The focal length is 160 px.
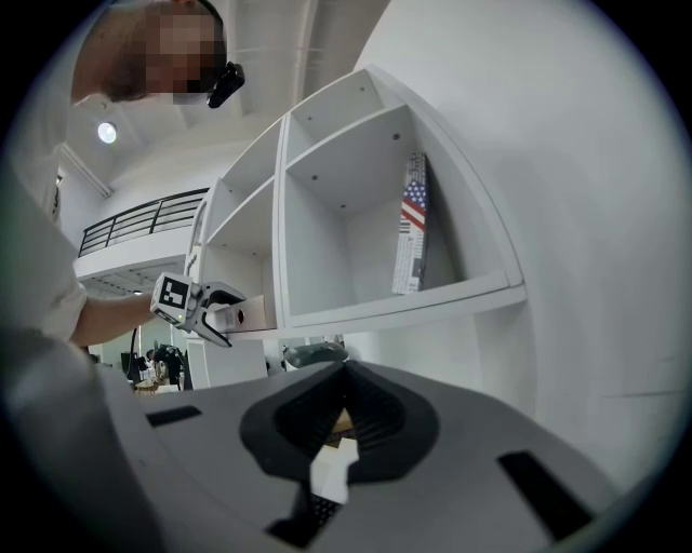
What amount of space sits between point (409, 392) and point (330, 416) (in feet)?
0.197

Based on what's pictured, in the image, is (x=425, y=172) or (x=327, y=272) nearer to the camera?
(x=425, y=172)

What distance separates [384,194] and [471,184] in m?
0.296

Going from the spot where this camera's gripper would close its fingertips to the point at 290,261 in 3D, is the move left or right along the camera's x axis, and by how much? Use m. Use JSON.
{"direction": "left", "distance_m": 0.082}

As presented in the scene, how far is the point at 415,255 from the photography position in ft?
0.717

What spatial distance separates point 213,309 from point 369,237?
54.8cm

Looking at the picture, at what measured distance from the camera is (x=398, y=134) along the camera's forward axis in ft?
0.775

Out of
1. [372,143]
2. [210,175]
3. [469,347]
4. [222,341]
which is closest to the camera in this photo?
[372,143]

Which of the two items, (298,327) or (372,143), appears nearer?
(298,327)

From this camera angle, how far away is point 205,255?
1.492 feet

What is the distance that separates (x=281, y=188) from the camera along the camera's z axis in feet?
0.915

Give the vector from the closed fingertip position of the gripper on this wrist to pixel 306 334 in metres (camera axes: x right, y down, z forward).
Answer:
(-0.045, 0.021, 0.096)

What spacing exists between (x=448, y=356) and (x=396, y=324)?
1.180 ft

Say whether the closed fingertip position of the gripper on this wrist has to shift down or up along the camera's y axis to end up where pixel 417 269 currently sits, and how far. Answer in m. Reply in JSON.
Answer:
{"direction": "up", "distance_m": 0.064}

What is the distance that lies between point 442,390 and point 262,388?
3.41 inches

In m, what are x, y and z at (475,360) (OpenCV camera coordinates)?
(0.312, 0.201, 0.310)

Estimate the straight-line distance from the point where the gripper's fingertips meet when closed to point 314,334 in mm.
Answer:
98

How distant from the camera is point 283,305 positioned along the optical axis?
0.229 meters

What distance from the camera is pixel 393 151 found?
27.4 cm

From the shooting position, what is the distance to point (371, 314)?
166mm

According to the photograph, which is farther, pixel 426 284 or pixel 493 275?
pixel 426 284

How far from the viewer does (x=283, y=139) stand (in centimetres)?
32.5

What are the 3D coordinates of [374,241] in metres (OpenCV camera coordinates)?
(0.076, -0.099, 0.432)

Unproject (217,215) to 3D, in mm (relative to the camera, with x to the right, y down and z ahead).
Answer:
(-505, -245, 519)

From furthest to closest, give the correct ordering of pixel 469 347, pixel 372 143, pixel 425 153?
1. pixel 469 347
2. pixel 372 143
3. pixel 425 153

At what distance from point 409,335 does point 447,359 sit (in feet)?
0.417

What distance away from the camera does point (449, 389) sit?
0.061 metres
